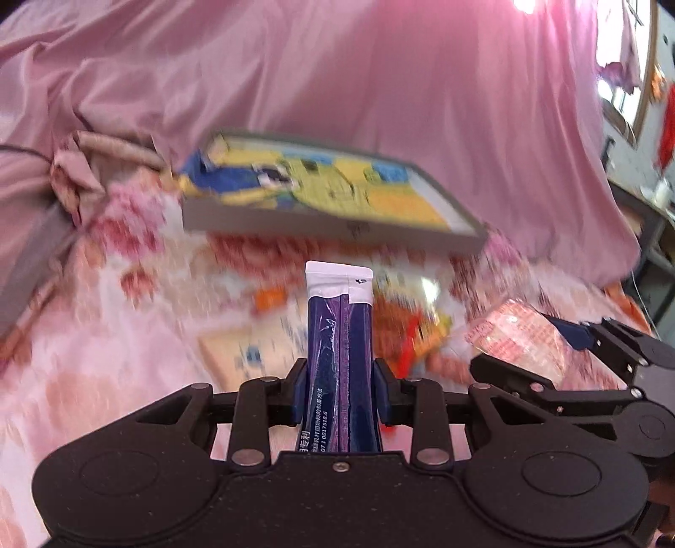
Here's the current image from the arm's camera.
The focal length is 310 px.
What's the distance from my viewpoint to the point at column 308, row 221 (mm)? 285 mm or so.
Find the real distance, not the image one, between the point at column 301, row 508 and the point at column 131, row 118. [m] About 0.450 m apart.
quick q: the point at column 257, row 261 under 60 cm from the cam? yep
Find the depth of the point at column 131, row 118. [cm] It's about 29.8 cm away.
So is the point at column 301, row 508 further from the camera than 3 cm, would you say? yep
